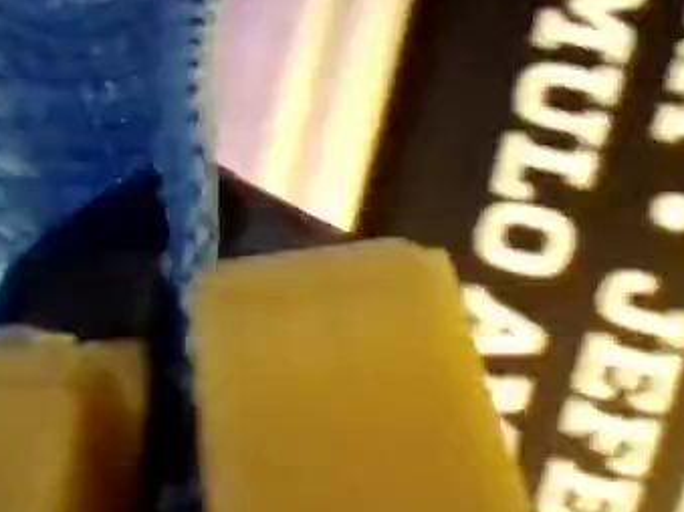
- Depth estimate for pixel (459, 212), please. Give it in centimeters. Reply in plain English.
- The depth of pixel (459, 212) is 35.4 centimeters.
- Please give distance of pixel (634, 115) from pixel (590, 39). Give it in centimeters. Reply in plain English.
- Pixel (634, 115) and pixel (590, 39) are 2.9 centimeters apart.
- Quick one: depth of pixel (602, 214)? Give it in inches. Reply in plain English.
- Pixel (602, 214) lies at roughly 13.4 inches from the camera.
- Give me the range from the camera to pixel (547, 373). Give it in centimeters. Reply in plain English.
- From the viewpoint of this photo, pixel (547, 373) is 34.9 centimeters away.
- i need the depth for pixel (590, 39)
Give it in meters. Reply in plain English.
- Looking through the camera, pixel (590, 39) is about 0.337 meters away.
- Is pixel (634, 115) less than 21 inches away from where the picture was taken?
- Yep
